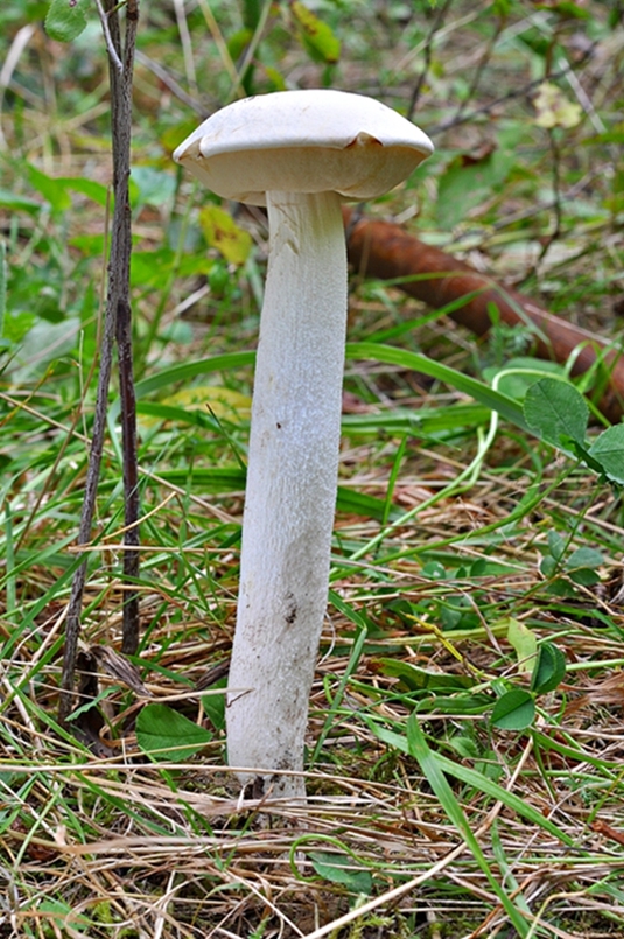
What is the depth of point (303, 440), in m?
0.558
